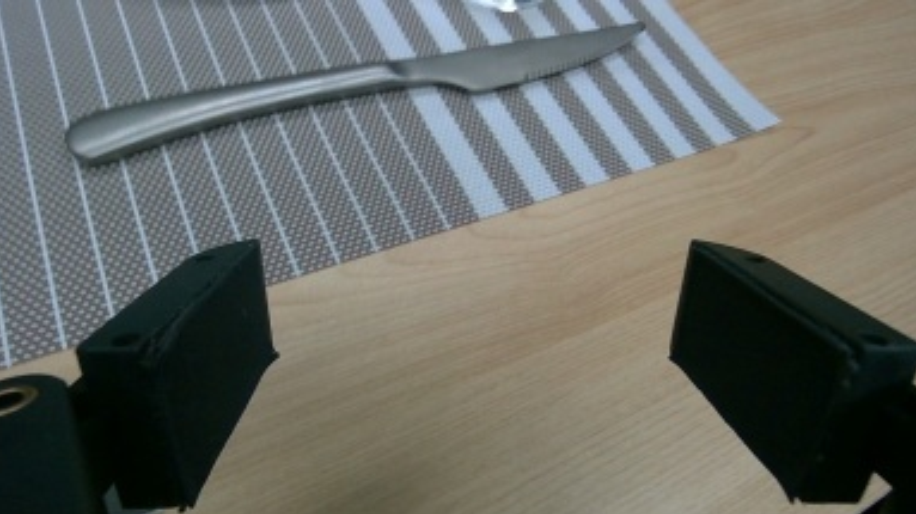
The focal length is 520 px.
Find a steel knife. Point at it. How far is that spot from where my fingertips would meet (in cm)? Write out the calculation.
Where the fingertips would meet: at (465, 264), depth ≈ 10.8 cm
Steel knife: at (343, 82), depth ≈ 18.9 cm
Forward = object depth - fingertip depth = 18.9 - 10.8 = 8.1 cm
Right of the fingertips ≈ -4.1 cm
Down from the fingertips ≈ -7.0 cm
Straight-line distance = √(forward² + right² + down²) = √(8.1² + (-4.1)² + (-7.0)²) = 11.5 cm
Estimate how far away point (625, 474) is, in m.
0.15
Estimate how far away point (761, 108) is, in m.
0.23
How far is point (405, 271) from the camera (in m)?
0.17
